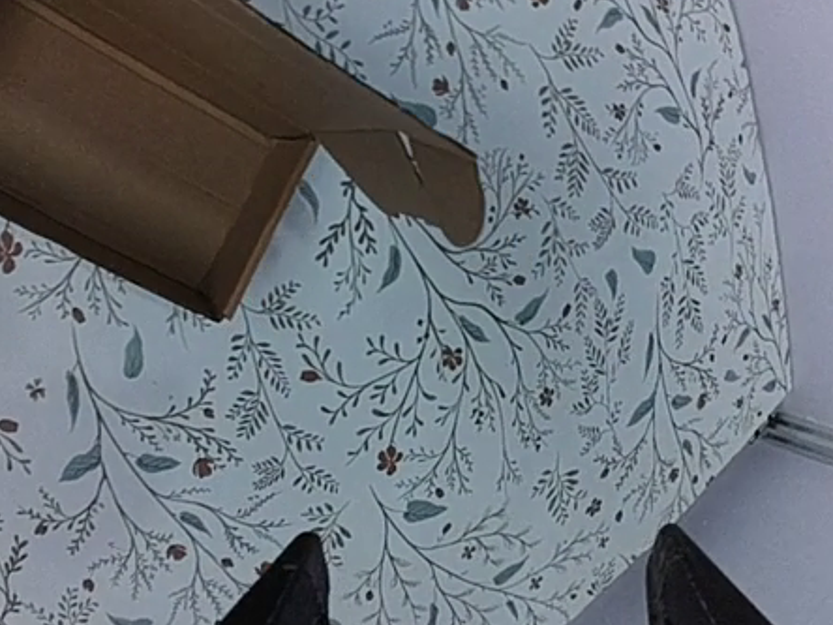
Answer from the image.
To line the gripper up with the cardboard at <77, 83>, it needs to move 19 centimeters to the left.
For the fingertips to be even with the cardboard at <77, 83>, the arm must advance 20 centimeters.
